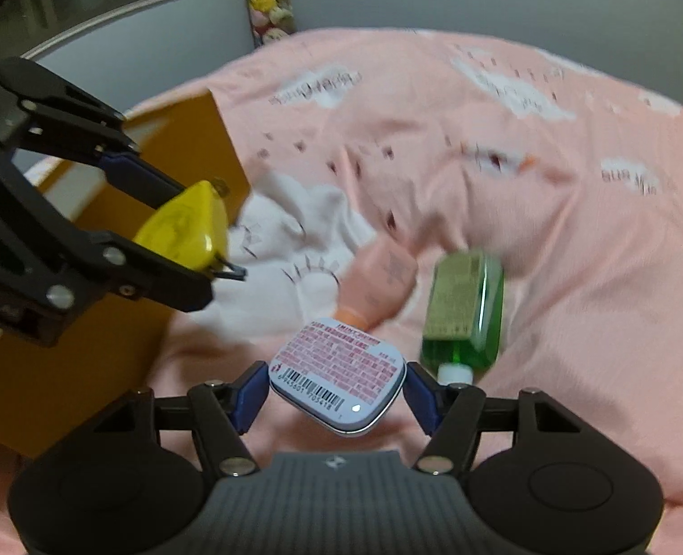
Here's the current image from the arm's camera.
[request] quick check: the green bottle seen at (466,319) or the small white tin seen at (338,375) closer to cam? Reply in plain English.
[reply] The nearer one is the small white tin.
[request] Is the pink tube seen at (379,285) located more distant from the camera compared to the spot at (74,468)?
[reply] Yes.
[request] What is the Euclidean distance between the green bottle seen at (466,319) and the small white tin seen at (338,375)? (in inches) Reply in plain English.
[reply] It's about 3.9 inches.
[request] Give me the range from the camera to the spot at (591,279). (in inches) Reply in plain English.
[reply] It's 6.0 inches away.
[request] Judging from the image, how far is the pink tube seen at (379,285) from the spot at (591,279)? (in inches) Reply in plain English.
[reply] That's roughly 5.4 inches.
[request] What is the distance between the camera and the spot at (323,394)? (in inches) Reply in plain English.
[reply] About 4.8 inches.
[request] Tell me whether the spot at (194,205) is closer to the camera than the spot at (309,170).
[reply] Yes.
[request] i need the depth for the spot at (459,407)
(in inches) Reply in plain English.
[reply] I'd estimate 3.2 inches.
